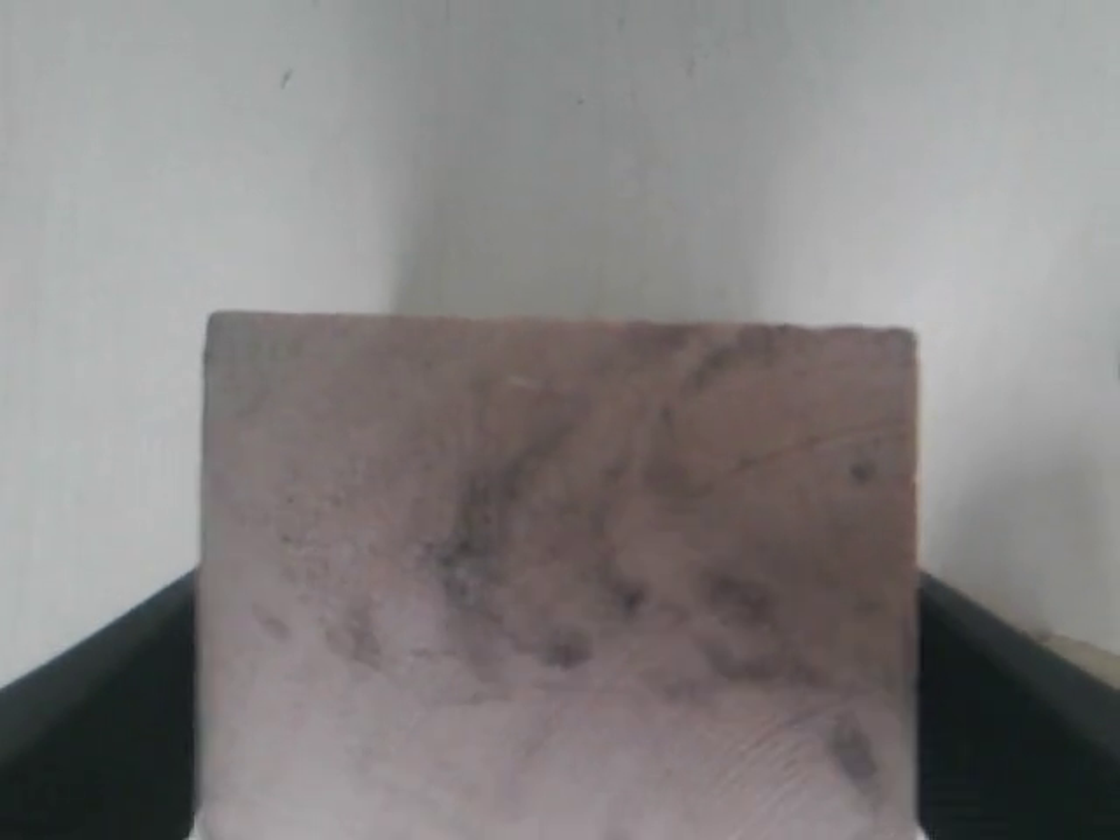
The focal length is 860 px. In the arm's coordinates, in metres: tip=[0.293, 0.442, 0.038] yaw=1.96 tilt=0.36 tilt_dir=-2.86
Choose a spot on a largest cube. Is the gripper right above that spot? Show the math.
Largest cube: pixel (562, 559)
Where the gripper would land: (568, 626)
Error right in the image: about -0.002 m
Error up in the image: about 0.015 m
Image right, in the arm's axes = (cos(yaw), sin(yaw)) = (cos(1.96), sin(1.96)) = (-0.379, 0.925)
Image up, in the arm's axes = (-sin(yaw), cos(yaw)) = (-0.925, -0.379)
Move = error right * image right + error up * image up = -0.002 * (-0.379, 0.925) + 0.015 * (-0.925, -0.379) = (-0.013, -0.008) m
Target = tip + move = (0.293, 0.442) + (-0.013, -0.008) = (0.280, 0.434) m
Distance to move = sqrt((-0.013)^2 + (-0.008)^2) = 0.015 m
Lined up (within 0.02 m)? 0.015 < 0.02, so yes
